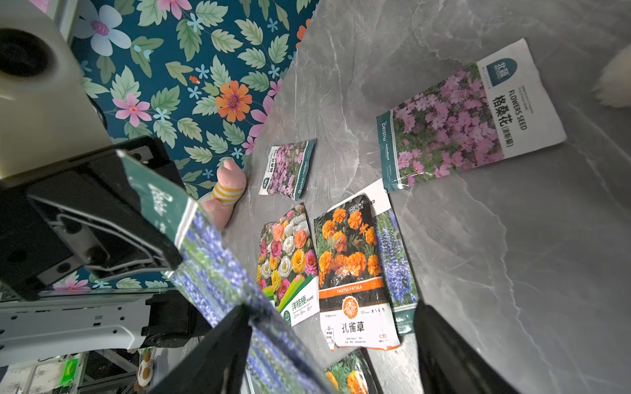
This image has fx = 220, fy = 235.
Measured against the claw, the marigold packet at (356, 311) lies right.
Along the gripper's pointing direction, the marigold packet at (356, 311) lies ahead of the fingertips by 12.4 centimeters.
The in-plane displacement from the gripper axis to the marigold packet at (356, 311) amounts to 3.9 centimeters to the right and 16.1 centimeters down.
